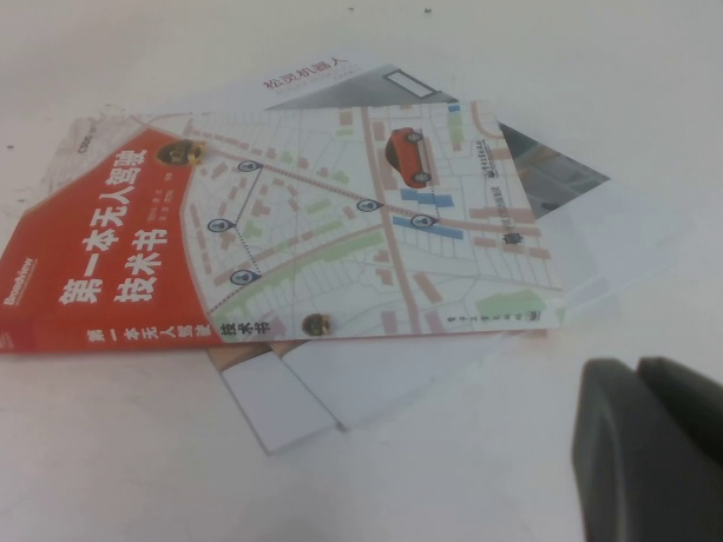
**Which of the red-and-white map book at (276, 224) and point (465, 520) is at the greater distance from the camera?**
the red-and-white map book at (276, 224)

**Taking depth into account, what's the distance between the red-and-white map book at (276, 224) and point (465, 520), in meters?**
0.165 m

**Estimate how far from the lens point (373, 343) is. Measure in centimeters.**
30.6 cm

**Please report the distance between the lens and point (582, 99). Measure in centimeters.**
47.2 cm

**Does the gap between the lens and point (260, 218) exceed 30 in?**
no

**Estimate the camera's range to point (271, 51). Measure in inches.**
21.8 in

